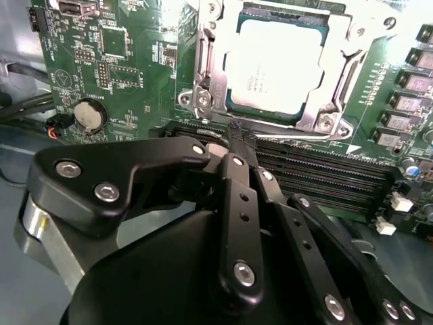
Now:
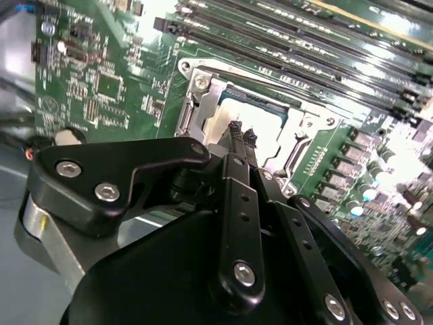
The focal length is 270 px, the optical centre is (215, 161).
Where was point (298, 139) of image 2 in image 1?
[347, 58]
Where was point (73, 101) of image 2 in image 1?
[83, 69]
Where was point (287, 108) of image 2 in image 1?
[326, 17]
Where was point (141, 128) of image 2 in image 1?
[158, 84]
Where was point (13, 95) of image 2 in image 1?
[32, 78]
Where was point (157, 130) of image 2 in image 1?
[175, 82]
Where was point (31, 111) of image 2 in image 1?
[50, 91]
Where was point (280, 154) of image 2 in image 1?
[325, 83]
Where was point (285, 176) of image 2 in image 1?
[336, 110]
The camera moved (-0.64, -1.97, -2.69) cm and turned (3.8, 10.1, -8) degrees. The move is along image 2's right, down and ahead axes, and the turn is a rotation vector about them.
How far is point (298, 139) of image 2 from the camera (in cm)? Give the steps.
Same point in image 1: (347, 58)
Lens distortion: small
With the camera's turn undone = (347, 58) rotated by (-3.8, -10.1, 8) degrees = (301, 99)
Shift in y = 99 − 139 = -40 px
Pixels from centre = 99 − 161 = -62 px
Depth = (focal length × move down − pixels from centre × move ahead) / shift = (270 × (-1.97) − (-62) × (-2.69)) / (-40) = (-531.9 − 166.78) / (-40) = -698.68 / (-40) = 17.5 cm
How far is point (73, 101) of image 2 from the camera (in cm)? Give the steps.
Same point in image 1: (83, 69)
Lens distortion: small
With the camera's turn undone = (83, 69) rotated by (-3.8, -10.1, 8) degrees = (37, 58)
Shift in y = 58 − 101 = -43 px
Pixels from centre = 58 − 161 = -103 px
Depth = (focal length × move down − pixels from centre × move ahead) / shift = (270 × (-1.97) − (-103) × (-2.69)) / (-43) = (-531.9 − 277.07) / (-43) = -808.97 / (-43) = 18.8 cm
